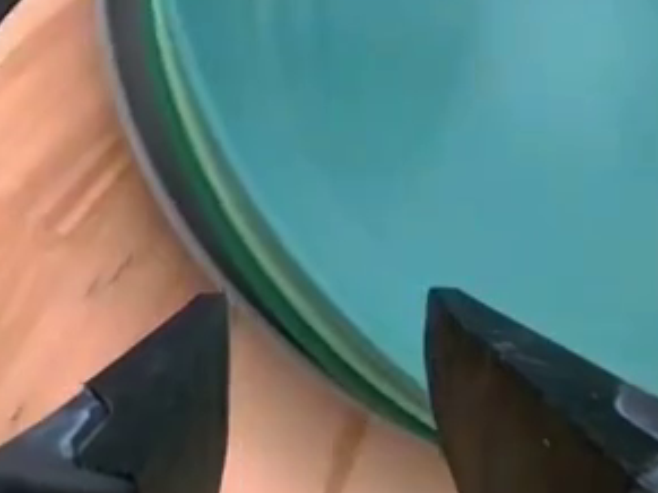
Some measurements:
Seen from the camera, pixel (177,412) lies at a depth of 7.0 centimeters.
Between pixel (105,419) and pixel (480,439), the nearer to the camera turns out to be pixel (105,419).
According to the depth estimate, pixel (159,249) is 18.9 centimeters from the camera.
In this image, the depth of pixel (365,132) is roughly 20.7 centimeters.
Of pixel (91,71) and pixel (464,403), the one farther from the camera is pixel (91,71).
